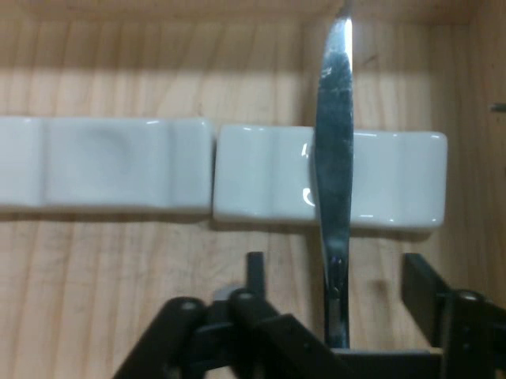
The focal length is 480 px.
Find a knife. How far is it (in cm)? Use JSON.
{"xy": [334, 108], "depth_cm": 23.3}
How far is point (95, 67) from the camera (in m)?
0.266
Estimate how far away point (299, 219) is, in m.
0.223
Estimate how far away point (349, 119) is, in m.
0.230
